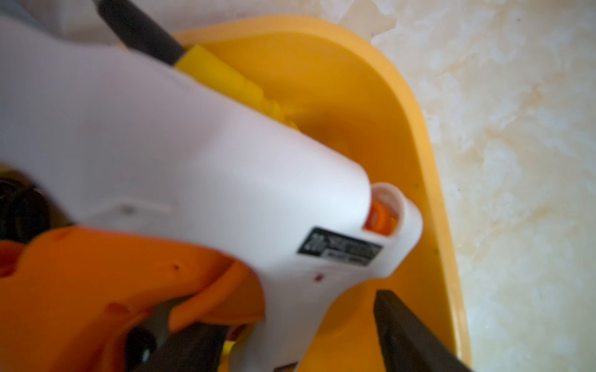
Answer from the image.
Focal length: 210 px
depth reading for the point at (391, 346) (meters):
0.087
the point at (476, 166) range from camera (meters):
0.135
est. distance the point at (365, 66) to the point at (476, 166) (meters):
0.114
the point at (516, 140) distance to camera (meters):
0.135
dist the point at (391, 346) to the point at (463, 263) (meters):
0.085
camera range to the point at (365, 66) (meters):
0.072
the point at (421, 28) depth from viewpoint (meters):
0.133
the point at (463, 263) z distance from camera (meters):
0.136
